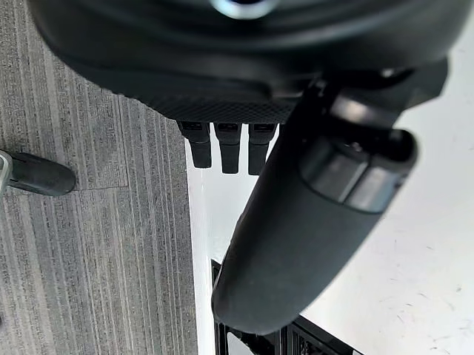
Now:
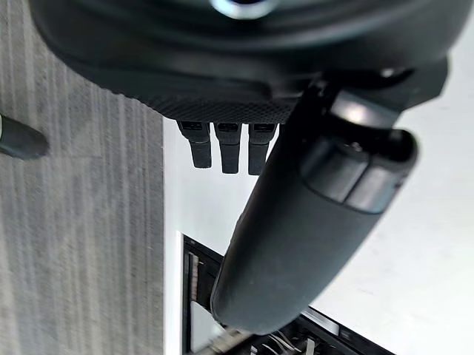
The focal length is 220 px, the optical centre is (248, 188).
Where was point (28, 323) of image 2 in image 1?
out of view
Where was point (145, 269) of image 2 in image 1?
[176, 294]
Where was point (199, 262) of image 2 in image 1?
hidden
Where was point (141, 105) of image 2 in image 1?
[162, 130]
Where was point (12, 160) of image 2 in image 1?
[43, 198]
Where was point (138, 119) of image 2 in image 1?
[160, 144]
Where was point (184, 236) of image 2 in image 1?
[212, 261]
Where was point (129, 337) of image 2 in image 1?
out of view
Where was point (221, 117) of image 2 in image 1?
on the gripper
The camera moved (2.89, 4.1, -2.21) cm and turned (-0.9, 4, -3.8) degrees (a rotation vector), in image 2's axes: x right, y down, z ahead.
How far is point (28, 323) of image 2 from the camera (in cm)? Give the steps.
Match in image 1: out of view, so can't triangulate
Estimated depth ≈ 46.8 cm
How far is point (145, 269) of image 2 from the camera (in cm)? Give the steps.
Match in image 1: (176, 294)
Lens distortion: small
With the camera's turn undone = (176, 294) rotated by (0.9, -4, 3.8) degrees = (152, 287)
Parallax in y = 287 - 269 = 18 px
Pixels from centre = 287 - 188 = 99 px
Depth = (focal length * move down - pixels from centre * move ahead) / parallax = (220 * 4.1 - 99 * (-2.21)) / 18 = (902 - (-218.79)) / 18 = 1120.79 / 18 = 62.3 cm
